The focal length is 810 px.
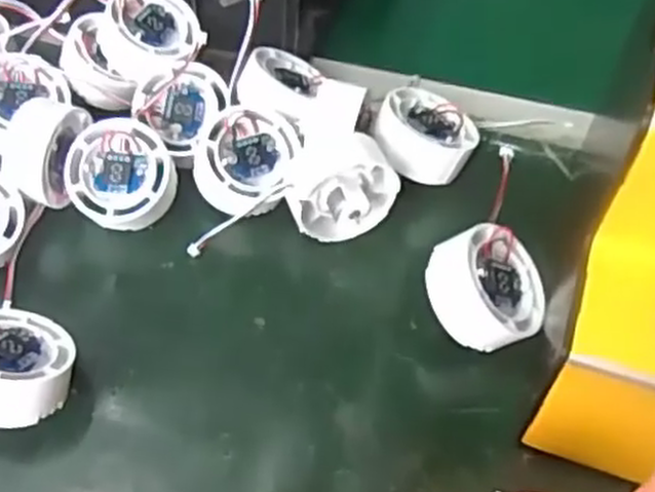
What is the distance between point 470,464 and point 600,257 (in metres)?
0.10

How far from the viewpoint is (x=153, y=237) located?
16.65 inches

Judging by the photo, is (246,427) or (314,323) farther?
(314,323)

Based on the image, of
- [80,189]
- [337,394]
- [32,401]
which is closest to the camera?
[32,401]

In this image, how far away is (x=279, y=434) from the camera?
1.153 ft

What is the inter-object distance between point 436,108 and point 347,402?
0.18m

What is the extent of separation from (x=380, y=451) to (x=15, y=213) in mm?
215

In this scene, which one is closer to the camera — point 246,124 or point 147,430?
point 147,430

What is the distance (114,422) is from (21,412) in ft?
0.14

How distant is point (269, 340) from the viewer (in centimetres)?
38.5

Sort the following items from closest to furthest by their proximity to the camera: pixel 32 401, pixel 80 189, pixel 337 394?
pixel 32 401 < pixel 337 394 < pixel 80 189

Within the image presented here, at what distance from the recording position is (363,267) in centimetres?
42.0

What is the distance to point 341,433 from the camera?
13.87 inches

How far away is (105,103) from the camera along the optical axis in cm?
45.3

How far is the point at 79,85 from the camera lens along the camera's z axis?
0.46m

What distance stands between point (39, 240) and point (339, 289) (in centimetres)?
17.3

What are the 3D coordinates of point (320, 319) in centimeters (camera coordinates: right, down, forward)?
(-0.4, 3.6, 39.4)

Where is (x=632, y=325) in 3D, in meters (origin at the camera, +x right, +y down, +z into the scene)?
(0.113, 0.029, 0.309)

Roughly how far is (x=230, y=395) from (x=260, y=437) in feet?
0.09

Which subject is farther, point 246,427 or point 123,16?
point 123,16

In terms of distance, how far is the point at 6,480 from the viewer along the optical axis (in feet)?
1.10

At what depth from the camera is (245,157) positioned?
41.9 centimetres

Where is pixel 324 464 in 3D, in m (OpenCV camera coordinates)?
(-0.001, 0.093, 0.341)
